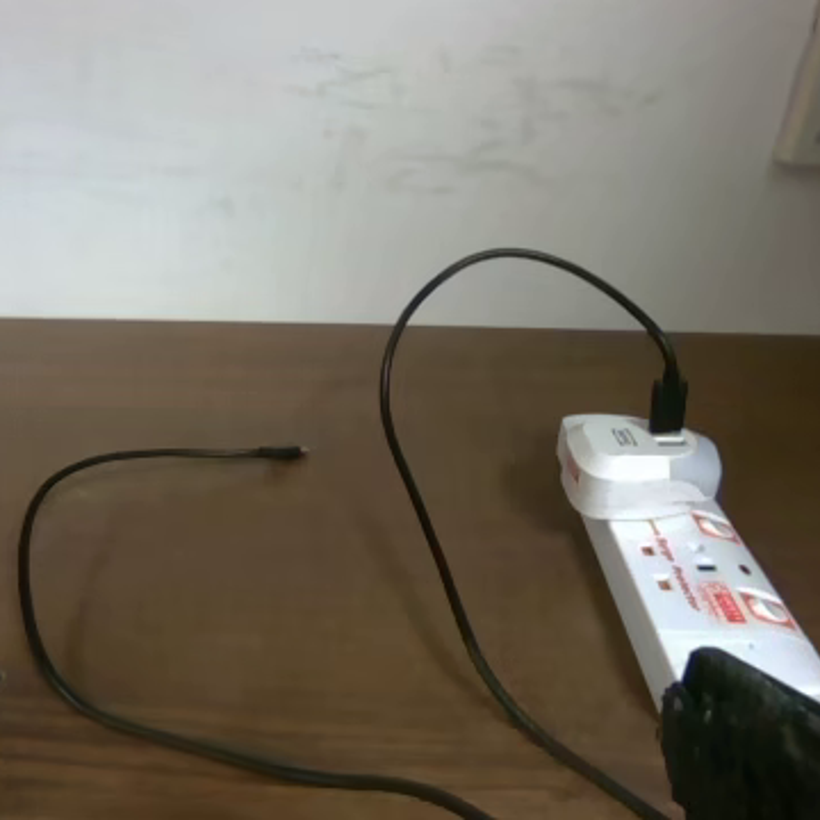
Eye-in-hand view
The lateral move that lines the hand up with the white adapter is 15.6cm right.
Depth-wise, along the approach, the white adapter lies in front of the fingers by 18.3cm.
